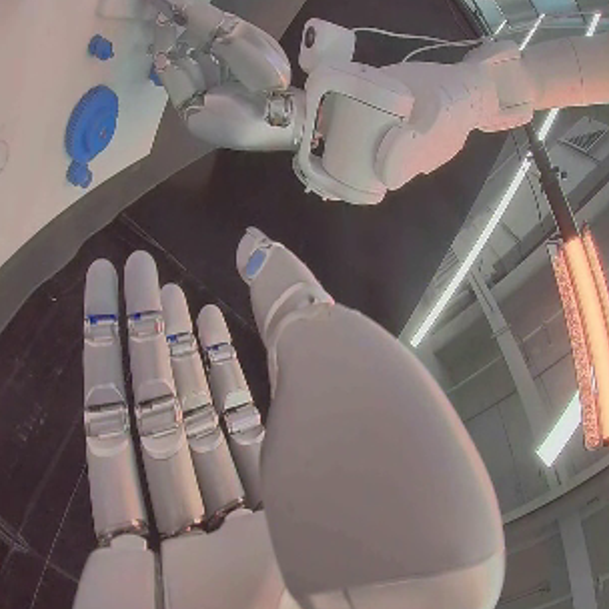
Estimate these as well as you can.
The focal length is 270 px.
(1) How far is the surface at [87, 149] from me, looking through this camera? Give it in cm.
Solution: Around 18.9 centimetres
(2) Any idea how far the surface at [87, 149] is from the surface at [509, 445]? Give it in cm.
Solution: Around 311.0 centimetres
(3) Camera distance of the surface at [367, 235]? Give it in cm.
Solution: Around 123.9 centimetres
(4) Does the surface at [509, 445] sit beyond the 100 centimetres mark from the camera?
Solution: Yes
